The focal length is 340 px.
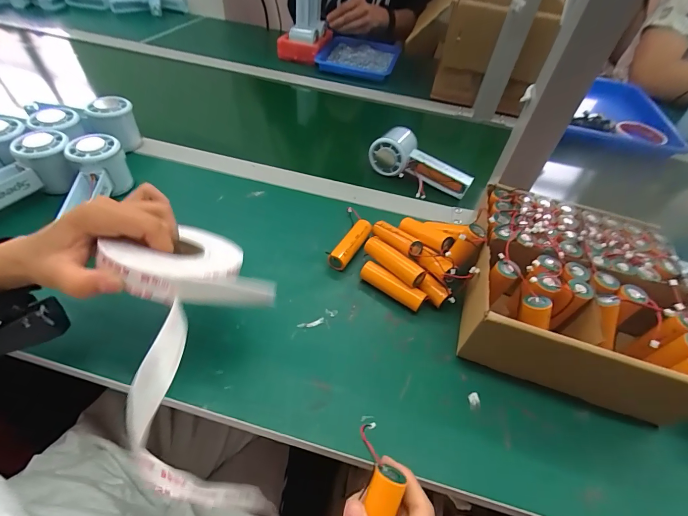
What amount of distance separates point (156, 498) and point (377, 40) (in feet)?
3.260

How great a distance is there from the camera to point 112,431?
0.414 metres

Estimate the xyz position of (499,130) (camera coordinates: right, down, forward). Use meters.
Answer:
(0.302, -0.248, 0.667)

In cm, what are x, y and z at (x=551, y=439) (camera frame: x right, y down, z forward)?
(17.2, 15.0, 28.4)

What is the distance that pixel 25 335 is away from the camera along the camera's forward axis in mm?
257

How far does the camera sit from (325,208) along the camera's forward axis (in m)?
0.459

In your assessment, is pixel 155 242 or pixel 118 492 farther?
pixel 118 492

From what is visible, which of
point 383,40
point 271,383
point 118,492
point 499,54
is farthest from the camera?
point 383,40

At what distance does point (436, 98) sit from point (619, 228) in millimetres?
477

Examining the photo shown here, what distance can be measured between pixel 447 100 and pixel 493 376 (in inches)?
23.78

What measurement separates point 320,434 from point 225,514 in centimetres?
23.4

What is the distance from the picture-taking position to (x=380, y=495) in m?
0.220

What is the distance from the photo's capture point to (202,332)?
1.047ft

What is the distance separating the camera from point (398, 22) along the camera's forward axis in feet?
3.067

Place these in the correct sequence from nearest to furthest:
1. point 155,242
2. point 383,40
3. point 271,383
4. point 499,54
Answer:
point 155,242 < point 271,383 < point 499,54 < point 383,40

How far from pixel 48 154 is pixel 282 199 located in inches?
10.67

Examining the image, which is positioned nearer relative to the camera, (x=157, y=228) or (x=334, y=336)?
(x=157, y=228)

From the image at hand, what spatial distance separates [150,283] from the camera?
231 mm

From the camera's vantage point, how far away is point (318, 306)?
1.160 ft

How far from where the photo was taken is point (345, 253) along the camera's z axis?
0.380 metres

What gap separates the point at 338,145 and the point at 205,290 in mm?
858

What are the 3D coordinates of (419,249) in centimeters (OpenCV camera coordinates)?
(8.1, -0.9, 36.9)
